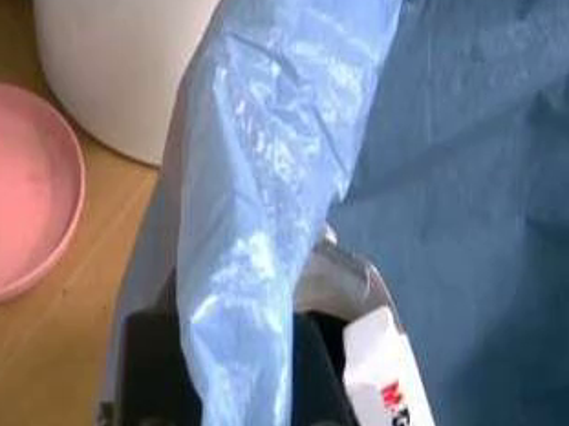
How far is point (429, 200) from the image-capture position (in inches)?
8.65

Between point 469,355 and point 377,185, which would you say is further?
point 469,355

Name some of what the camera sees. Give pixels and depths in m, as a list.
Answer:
- blue bag (531, 130): 0.208 m
- white wrapper (386, 397): 0.181 m

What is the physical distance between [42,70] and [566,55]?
0.58m

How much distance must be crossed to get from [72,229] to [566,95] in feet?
1.46

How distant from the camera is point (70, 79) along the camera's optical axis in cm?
60.1

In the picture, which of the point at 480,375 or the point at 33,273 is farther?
the point at 33,273

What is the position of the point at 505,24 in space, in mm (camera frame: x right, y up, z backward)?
(61, 39, -188)

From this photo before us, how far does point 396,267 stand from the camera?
230mm

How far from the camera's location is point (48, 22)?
0.59m

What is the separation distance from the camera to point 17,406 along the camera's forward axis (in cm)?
46.6

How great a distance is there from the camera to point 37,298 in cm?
52.1

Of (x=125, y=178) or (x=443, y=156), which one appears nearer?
(x=443, y=156)

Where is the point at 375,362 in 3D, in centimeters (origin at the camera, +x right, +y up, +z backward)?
(2.5, -3.3, -17.7)

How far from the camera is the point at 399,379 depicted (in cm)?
18.1

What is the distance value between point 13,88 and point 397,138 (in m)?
0.51

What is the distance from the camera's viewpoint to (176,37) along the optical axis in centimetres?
53.9
